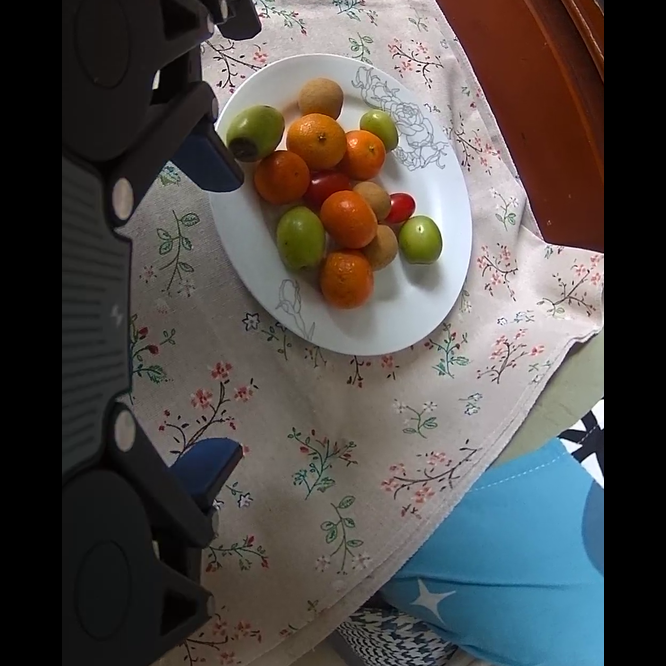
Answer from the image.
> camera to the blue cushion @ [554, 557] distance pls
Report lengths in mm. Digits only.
123
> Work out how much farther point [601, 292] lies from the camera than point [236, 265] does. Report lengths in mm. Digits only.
60
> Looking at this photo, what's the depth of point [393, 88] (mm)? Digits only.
254
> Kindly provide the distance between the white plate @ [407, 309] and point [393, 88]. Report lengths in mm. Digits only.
168
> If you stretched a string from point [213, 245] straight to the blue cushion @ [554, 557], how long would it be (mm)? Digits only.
222
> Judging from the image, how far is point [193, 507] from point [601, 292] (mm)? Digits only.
305
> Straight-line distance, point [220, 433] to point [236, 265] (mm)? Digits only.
91
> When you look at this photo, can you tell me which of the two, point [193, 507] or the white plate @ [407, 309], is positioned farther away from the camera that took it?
white plate @ [407, 309]
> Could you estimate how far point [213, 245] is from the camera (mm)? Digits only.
202
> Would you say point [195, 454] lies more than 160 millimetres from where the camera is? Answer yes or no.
no
